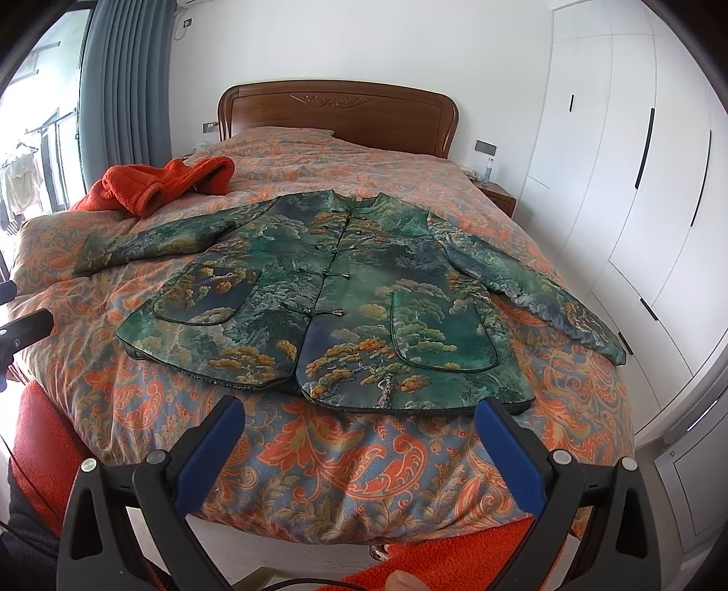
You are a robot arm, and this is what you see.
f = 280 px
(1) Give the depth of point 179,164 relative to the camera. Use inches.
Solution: 32.3
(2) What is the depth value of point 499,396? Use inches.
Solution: 10.7
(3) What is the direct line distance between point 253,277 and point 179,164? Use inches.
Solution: 34.2
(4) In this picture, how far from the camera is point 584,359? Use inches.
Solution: 14.2
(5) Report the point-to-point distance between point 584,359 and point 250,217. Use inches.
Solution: 28.3
